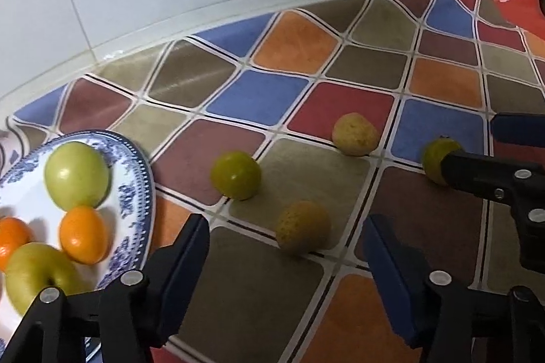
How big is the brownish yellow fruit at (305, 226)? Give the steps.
Actual size ≈ 2.8 cm
Edge pixels: (275, 235), (330, 219)
Size in pixels = √((330 − 275)² + (235 − 219)²) = 57 px
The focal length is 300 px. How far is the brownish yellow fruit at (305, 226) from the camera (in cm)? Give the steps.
Distance = focal length × actual size ÷ size in pixels = 300 × 2.8 ÷ 57 = 14.7 cm
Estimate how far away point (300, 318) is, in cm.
12.2
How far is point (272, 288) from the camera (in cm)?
13.5
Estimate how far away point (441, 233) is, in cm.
14.3
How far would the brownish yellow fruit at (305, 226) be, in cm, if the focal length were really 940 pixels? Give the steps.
Distance = focal length × actual size ÷ size in pixels = 940 × 2.8 ÷ 57 = 46.2 cm
